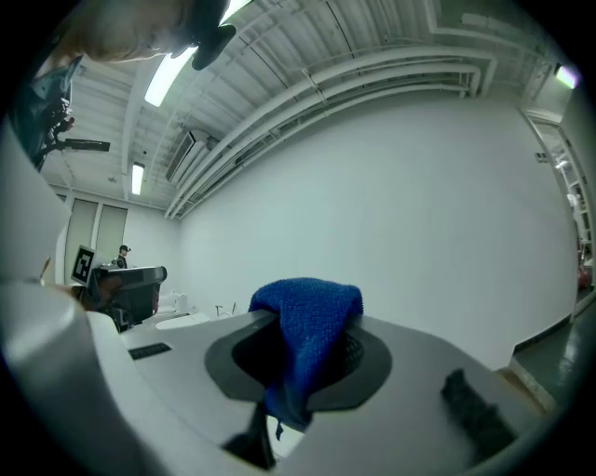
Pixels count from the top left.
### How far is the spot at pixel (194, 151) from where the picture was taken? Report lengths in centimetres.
136.8

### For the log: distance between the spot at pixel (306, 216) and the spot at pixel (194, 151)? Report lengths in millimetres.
1720

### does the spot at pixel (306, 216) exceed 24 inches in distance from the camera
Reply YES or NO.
YES

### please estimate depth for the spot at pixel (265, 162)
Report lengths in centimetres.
154.1

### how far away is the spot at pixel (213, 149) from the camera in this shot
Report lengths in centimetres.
132.0

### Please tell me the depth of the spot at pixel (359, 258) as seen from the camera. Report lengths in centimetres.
90.3

